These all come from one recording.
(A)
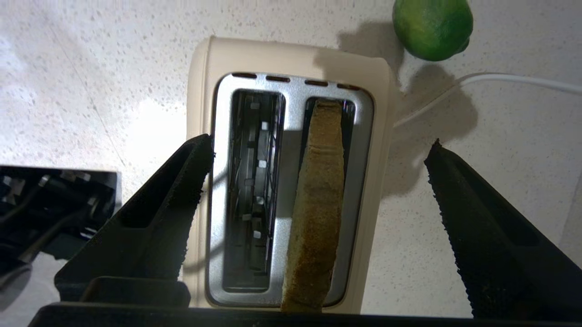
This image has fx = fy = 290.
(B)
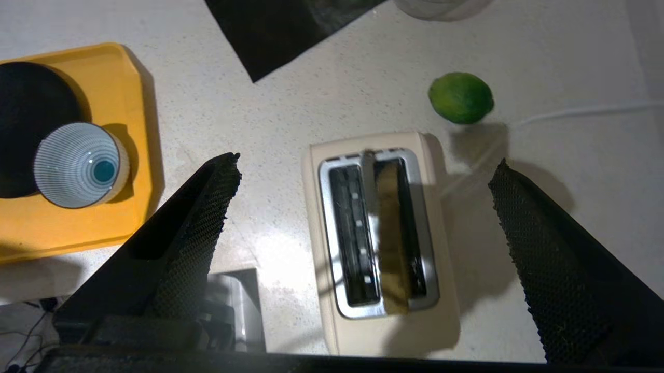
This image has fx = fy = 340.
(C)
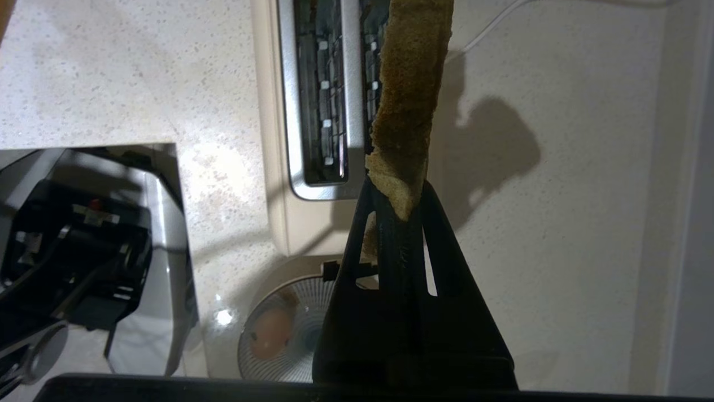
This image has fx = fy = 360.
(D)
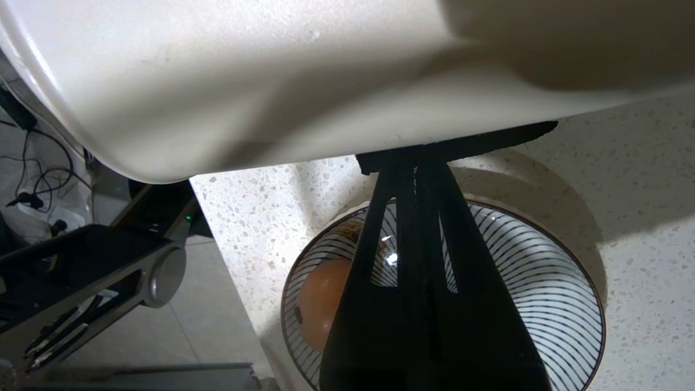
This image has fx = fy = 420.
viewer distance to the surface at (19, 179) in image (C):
84.4 cm
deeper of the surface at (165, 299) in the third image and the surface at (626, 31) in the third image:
The surface at (165, 299) in the third image
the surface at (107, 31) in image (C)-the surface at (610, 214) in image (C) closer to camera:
The surface at (107, 31) in image (C)
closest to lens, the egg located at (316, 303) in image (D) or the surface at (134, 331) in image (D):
The egg located at (316, 303) in image (D)
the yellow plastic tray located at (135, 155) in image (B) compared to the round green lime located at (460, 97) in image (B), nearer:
The round green lime
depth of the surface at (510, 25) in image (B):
47.9 cm
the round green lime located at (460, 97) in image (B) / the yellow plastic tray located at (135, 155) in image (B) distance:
45.4 cm
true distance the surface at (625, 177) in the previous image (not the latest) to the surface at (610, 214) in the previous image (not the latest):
5.1 cm
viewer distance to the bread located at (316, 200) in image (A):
11.4 cm
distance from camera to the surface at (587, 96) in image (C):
45.2 cm
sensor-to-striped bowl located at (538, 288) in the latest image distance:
21.3 cm
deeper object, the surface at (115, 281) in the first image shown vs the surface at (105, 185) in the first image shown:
The surface at (105, 185) in the first image shown
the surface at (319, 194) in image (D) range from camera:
24.8 cm
